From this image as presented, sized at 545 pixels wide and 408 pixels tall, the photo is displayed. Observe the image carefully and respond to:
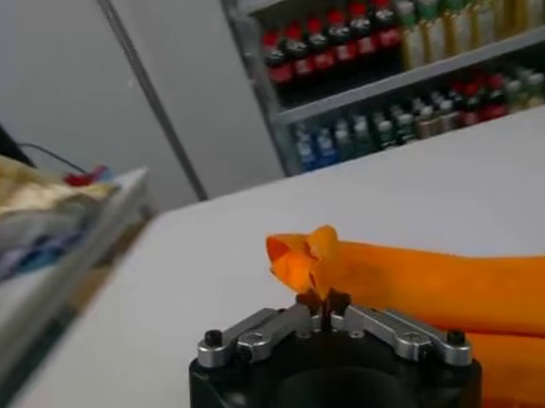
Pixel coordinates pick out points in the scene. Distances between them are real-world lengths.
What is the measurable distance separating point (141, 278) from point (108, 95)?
5.337 feet

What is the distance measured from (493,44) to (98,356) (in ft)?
4.18

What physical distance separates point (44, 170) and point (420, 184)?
218.8cm

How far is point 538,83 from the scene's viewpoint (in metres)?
1.11

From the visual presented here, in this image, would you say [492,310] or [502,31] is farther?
[502,31]

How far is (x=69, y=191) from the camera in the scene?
2.534 ft

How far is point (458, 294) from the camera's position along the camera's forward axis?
0.828 feet

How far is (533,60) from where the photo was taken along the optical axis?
116.7cm

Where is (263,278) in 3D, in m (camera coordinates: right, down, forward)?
(-0.009, 0.082, 0.403)

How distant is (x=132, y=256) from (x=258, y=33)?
105.9 cm

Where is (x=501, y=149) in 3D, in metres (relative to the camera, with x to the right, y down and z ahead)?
(0.295, -0.071, 0.445)

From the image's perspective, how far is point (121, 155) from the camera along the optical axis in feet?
6.61

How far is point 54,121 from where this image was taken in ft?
6.45

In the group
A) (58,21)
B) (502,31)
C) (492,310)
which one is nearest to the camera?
(492,310)

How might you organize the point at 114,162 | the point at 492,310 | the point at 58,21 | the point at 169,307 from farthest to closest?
the point at 114,162 > the point at 58,21 > the point at 169,307 > the point at 492,310

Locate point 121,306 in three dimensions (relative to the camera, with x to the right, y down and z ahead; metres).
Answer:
(-0.184, 0.126, 0.461)

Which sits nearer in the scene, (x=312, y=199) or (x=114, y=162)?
(x=312, y=199)

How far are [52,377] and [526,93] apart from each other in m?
1.42

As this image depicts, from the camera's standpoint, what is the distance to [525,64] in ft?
3.97

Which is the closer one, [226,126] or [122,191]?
[122,191]

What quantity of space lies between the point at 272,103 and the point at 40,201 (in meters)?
0.75

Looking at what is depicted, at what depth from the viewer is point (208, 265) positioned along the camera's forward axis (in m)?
0.47

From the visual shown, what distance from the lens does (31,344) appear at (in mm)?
593
